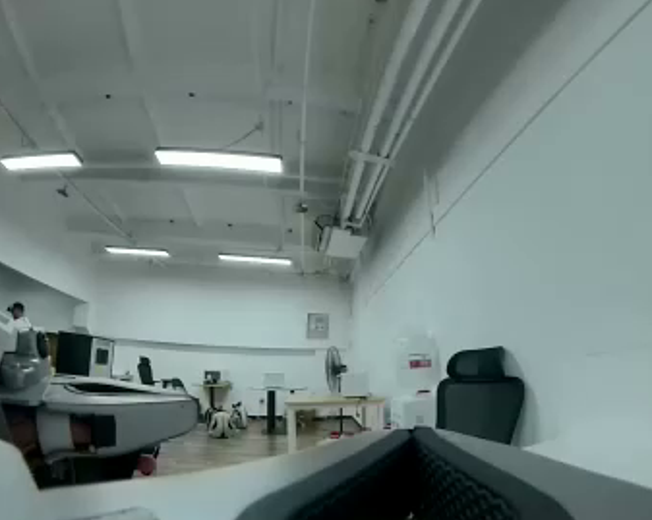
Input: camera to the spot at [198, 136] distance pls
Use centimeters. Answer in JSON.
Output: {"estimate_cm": 346.1}
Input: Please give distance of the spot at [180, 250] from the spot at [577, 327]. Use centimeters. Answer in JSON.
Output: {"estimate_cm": 625.6}
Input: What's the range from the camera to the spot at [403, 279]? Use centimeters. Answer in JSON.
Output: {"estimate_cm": 275.2}
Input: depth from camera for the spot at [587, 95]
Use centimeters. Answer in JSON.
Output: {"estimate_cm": 74.5}
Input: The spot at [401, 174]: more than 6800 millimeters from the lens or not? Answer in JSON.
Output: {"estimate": false}
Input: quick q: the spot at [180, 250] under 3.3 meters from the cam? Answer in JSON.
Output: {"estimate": false}
